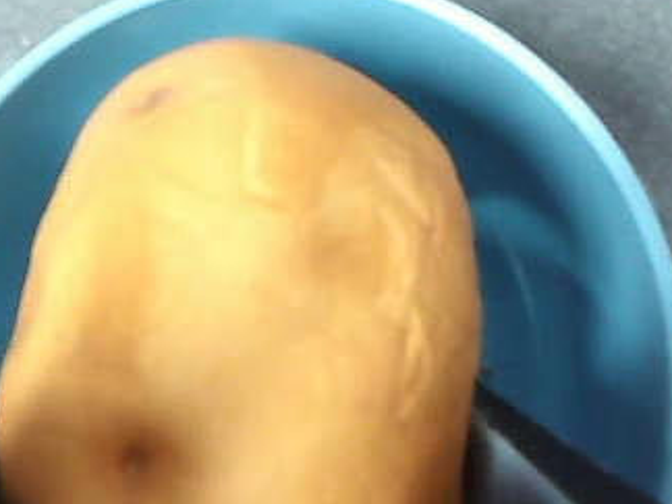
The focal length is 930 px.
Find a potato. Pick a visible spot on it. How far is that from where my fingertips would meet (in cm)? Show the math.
Where the fingertips would meet: at (254, 401), depth: about 13.4 cm
Potato: at (241, 368), depth: about 9.1 cm
Ahead = object depth - fingertip depth = 9.1 - 13.4 = -4.3 cm
Right of the fingertips: about -0.1 cm
Down from the fingertips: about -1.2 cm
Total distance = sqrt(ahead^2 + right^2 + down^2) = sqrt((-4.3)^2 + (-0.1)^2 + (-1.2)^2) = 4.5 cm
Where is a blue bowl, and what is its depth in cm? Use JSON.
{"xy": [585, 349], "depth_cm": 15.1}
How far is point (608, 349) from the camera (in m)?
0.143
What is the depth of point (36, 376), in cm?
9.6
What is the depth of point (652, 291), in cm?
12.5
